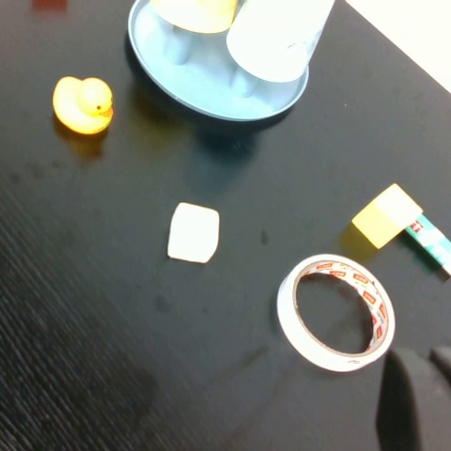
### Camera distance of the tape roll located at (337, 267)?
Looks like 47.9 cm.

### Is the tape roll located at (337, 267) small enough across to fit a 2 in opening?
No

